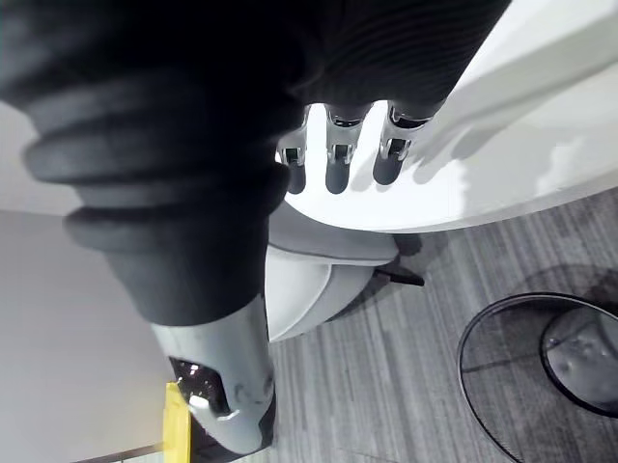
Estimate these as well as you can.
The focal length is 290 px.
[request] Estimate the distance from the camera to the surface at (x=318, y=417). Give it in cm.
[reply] About 107.9 centimeters
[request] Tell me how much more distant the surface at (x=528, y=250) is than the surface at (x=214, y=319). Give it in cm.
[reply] About 54.6 centimeters
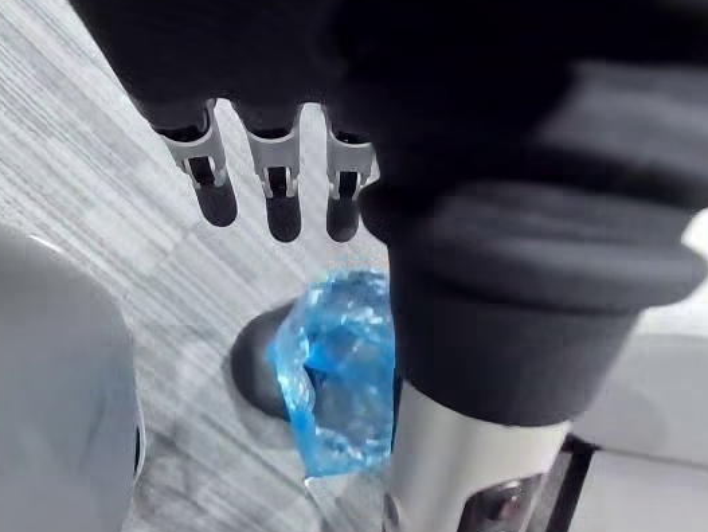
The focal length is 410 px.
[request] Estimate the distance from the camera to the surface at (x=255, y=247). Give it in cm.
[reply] About 64.0 centimeters
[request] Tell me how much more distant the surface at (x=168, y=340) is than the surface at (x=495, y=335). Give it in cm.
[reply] About 49.1 centimeters
